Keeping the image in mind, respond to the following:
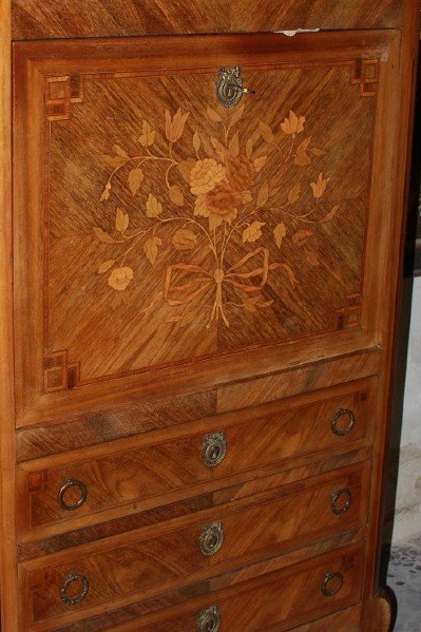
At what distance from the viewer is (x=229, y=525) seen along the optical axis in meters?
2.14

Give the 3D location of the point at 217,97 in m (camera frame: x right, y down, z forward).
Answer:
(0.01, -0.37, 1.87)

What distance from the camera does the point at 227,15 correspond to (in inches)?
71.8

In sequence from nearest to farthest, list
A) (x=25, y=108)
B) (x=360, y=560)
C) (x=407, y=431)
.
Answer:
1. (x=25, y=108)
2. (x=360, y=560)
3. (x=407, y=431)

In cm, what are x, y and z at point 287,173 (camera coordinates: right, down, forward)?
(14, -26, 202)

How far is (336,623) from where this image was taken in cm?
240

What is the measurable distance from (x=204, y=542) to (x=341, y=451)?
14.1 inches

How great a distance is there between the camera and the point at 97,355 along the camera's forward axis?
1857 mm

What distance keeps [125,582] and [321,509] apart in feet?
1.55

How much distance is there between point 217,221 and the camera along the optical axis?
1.95 meters

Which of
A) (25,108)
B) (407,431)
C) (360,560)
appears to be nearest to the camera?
(25,108)

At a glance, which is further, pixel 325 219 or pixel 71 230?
pixel 325 219

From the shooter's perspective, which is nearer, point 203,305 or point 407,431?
point 203,305

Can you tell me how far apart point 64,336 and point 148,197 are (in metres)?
0.27

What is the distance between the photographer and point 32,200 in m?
1.70

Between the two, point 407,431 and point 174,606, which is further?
point 407,431

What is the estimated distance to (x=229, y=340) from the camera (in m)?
2.04

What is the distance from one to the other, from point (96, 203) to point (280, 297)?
0.46 m

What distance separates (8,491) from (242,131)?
724 mm

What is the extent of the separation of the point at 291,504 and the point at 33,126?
967 millimetres

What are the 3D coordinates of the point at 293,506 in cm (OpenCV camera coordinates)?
(16, 37, 224)

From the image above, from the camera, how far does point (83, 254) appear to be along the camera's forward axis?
1.79 m

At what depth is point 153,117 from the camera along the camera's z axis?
1804 millimetres
